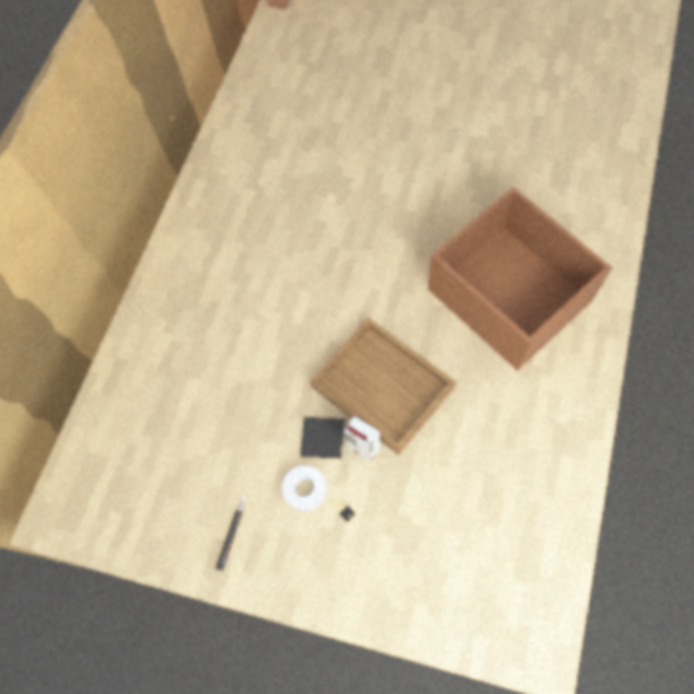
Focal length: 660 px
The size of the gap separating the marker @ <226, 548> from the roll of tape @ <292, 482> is 5.8 centimeters.
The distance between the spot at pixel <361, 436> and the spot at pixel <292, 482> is 13.8 centimeters.
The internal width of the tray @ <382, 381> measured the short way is 12.7 centimeters.
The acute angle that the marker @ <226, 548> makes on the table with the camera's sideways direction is 74 deg.
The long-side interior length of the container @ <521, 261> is 19.1 centimeters.
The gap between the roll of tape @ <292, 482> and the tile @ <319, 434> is 1.8 centimeters.
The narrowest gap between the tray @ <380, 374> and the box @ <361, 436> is 1.0 centimeters.
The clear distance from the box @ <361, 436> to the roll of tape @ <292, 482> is 5.8 centimeters.
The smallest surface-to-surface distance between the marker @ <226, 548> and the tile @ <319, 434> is 10.0 centimeters.
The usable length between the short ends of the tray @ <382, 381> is 16.1 centimeters.
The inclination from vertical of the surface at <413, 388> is 90 deg.
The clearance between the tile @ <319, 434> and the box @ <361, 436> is 0.9 centimeters.
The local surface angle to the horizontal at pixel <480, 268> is 0 deg.
